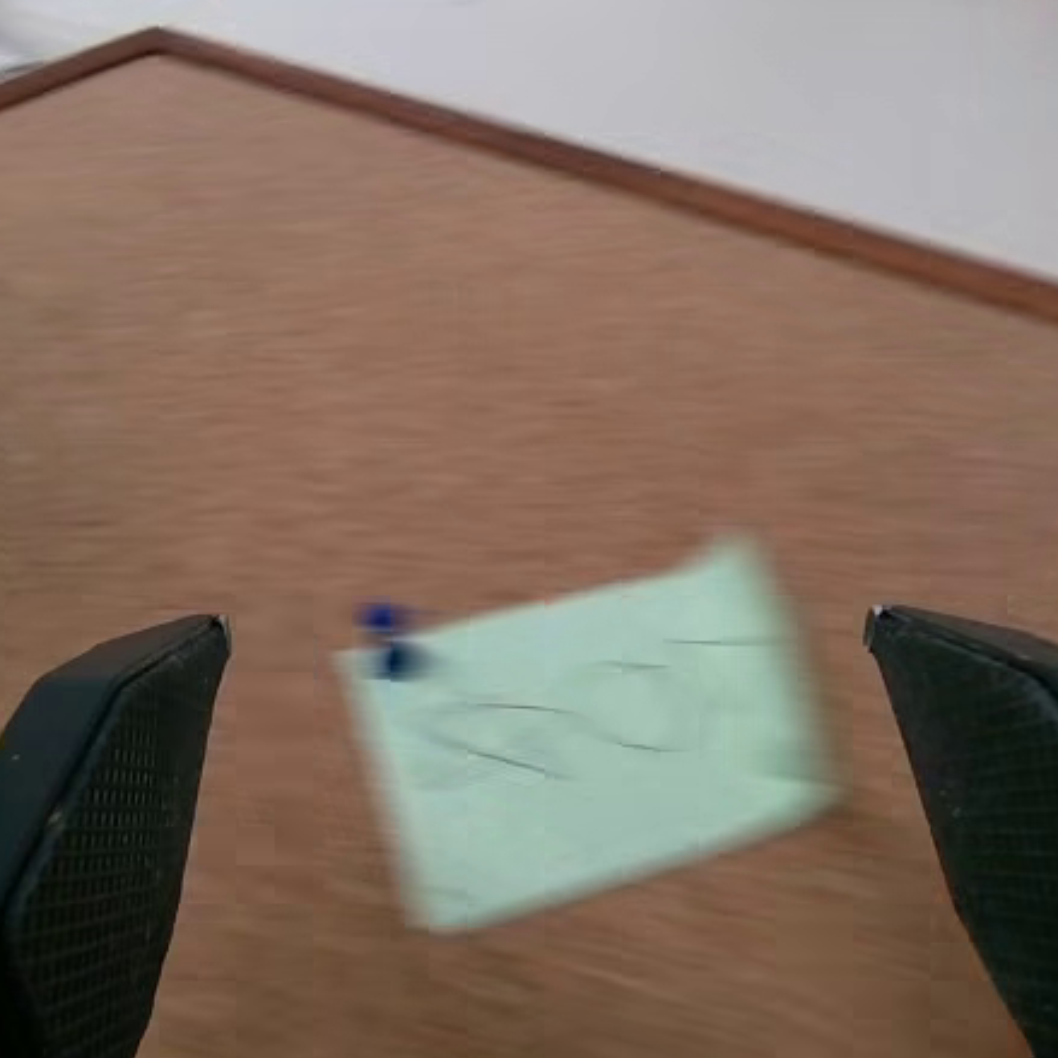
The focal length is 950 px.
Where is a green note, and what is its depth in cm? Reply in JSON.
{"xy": [582, 743], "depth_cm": 15.0}
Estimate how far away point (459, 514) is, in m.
0.186
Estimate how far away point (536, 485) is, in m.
0.192
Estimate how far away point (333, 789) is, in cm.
14.4
